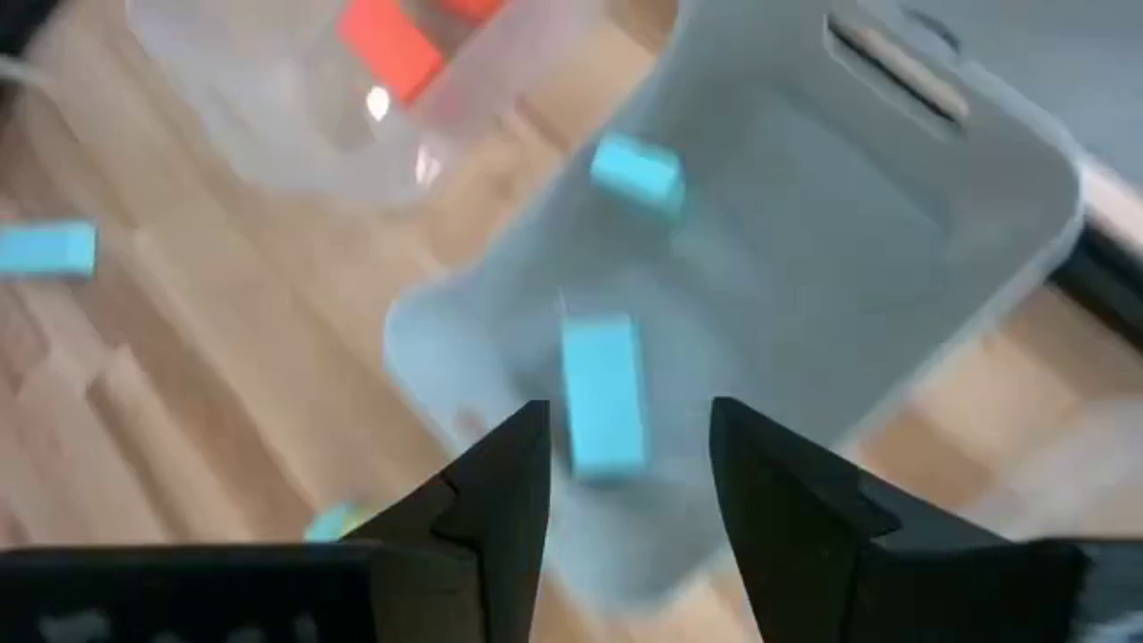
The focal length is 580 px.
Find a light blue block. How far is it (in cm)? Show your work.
Location: (600, 340)
Edges: (598, 318), (611, 476)
Span in pixels = √((611 - 598)² + (476 - 318)²) = 159 px
Actual span ≈ 6.4 cm
Distance from the camera = focal length × actual span / span in pixels = 580 × 6.4 / 159 = 23.3 cm
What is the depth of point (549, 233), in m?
0.263
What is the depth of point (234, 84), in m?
0.348
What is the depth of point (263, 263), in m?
0.329
